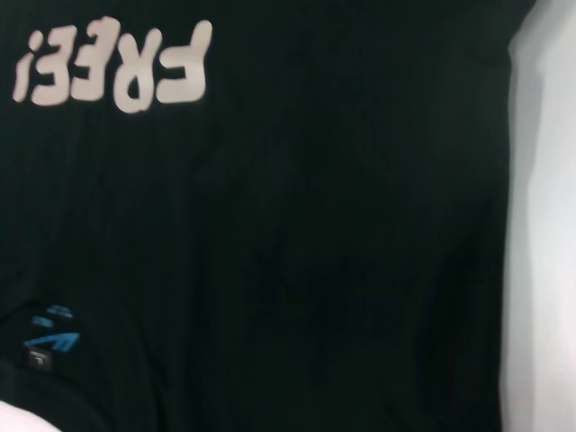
Input: In terms of depth, which comes first from the camera: the shirt at 269,270 or the label at 49,337?
Output: The shirt.
Input: What is the distance between the camera and the surface at 23,41 (centimetres)? A rough figure will do.
Output: 40 cm.
Input: For my depth test, please say which of the surface at 447,36 and the surface at 247,125 is the farther object.
Output: The surface at 247,125.
Input: Camera-to-surface at 401,107 range (centimetres)? A rough figure will do.
Output: 24 cm.
Input: In the actual world, the label at 49,337 is how far from the shirt at 269,270 (centimetres)? A rough figure will do.
Output: 16 cm.
Input: I'm wondering how far the surface at 198,180 is from the surface at 276,259. Report lengths in centimetres. A rough figure will do.
Output: 7 cm.
